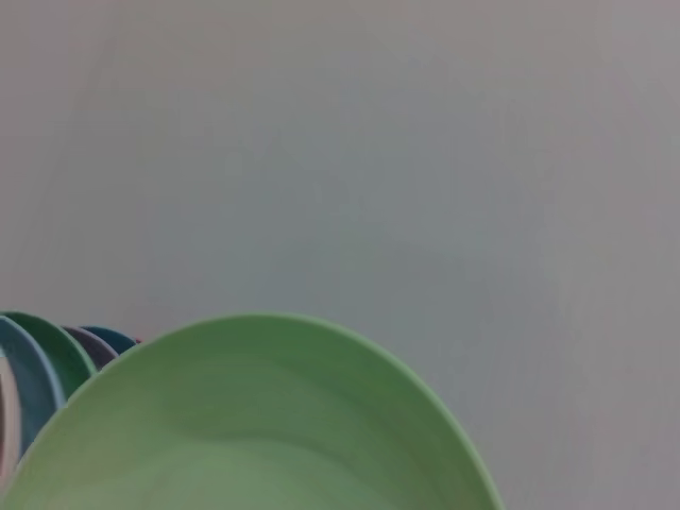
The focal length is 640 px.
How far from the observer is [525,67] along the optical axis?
0.43 metres

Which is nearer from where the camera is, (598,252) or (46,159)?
(598,252)

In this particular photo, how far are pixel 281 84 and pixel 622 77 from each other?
0.856 feet

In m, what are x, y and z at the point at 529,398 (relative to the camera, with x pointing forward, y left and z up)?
(0.404, -0.114, -0.089)

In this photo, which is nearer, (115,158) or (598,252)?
(598,252)

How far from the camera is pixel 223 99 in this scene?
21.84 inches

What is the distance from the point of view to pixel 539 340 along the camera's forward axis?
0.41m

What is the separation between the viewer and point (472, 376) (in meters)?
0.42

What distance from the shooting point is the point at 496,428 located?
0.41 metres

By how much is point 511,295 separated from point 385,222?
107mm

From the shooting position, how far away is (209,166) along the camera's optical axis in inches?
21.66

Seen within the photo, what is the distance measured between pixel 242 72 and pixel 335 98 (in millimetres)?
95

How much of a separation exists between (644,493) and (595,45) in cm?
27.1

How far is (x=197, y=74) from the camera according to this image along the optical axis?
569mm

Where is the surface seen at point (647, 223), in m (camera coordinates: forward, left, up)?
(0.385, -0.178, 0.020)

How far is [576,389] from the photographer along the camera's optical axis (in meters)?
0.39

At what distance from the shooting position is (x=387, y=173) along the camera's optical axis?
0.48m

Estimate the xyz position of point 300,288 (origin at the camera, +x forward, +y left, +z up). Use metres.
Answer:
(0.494, 0.036, -0.025)

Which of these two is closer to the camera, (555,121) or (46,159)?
(555,121)

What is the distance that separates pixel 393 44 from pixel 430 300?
0.20 metres

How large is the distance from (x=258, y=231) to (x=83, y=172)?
20.5 cm
